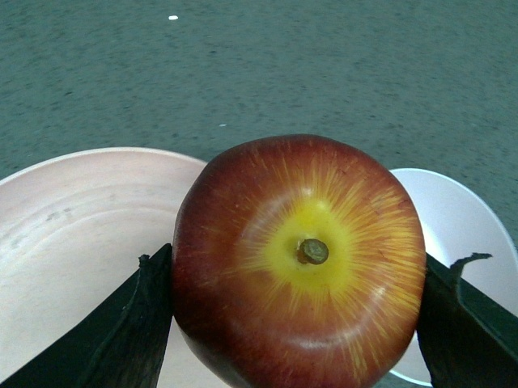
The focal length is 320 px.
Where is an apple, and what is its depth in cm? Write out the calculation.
Position in the image: (299, 256)
Endpoints: (173, 261), (425, 261)
Apparent span = 425 - 173 = 252 px
Real span ~ 6.6 cm
Depth = focal length * real span / apparent span = 320 * 6.6 / 252 = 8.4 cm
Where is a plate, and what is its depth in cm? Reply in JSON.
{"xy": [461, 226], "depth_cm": 21.1}
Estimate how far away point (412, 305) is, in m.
0.080
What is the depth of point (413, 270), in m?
0.081
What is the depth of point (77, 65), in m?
0.241
